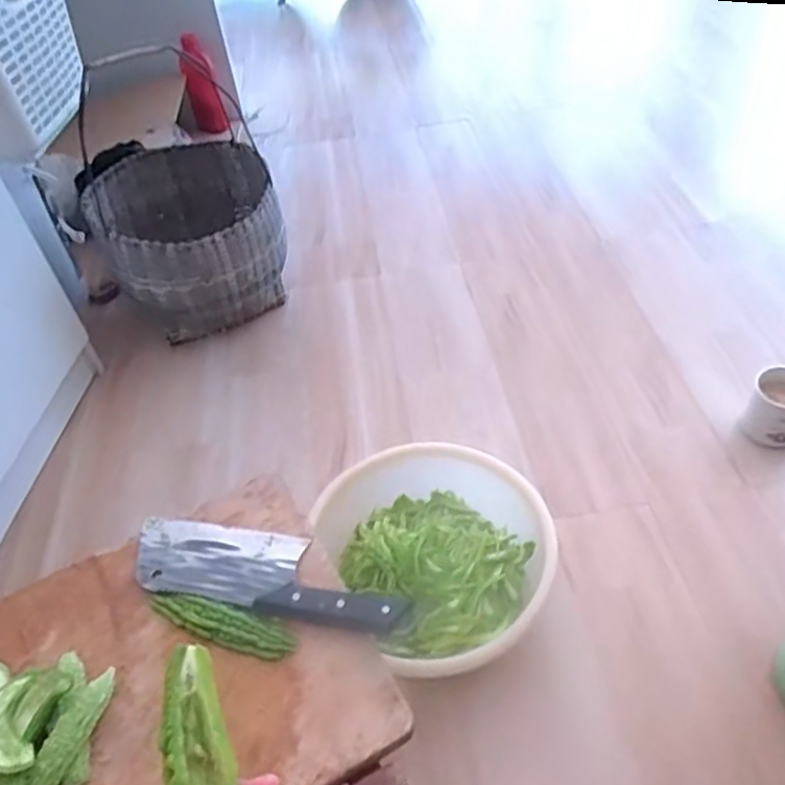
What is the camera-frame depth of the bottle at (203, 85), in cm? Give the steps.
Edges: (185, 32), (217, 134)
Physical size across the line of sight ~ 26.5 cm
Apparent size = sqrt((217 - 185)**2 + (134 - 32)**2) = 107 px
Focal length ~ 680 px
Distance from the camera = focal length * physical size / apparent size = 680 * 26.5 / 107 = 168.4 cm
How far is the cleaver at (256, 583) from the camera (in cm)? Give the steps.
Edges: (138, 549), (408, 602)
Physical size across the line of sight ~ 25.5 cm
Apparent size = sqrt((408 - 138)**2 + (602 - 549)**2) = 275 px
Distance from the camera = focal length * physical size / apparent size = 680 * 25.5 / 275 = 63.1 cm
